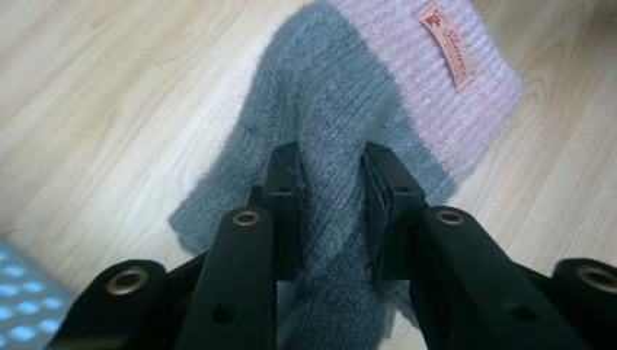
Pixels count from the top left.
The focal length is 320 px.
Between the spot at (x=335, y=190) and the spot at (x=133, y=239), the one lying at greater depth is the spot at (x=133, y=239).
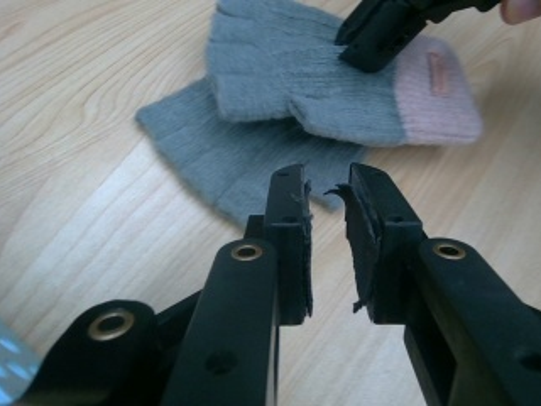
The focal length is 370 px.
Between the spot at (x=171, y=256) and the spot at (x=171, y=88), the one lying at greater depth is the spot at (x=171, y=88).
